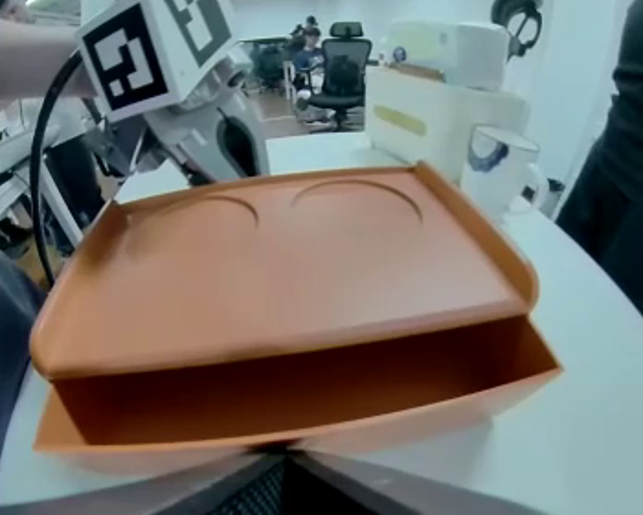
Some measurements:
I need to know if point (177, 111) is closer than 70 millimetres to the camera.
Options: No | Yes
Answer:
No
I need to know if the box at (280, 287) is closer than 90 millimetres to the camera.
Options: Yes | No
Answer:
No
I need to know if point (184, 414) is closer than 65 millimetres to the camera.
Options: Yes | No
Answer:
No
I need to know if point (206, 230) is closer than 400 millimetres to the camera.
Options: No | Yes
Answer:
Yes
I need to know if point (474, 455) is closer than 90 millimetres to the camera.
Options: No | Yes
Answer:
No
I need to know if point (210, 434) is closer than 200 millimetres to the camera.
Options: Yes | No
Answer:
Yes
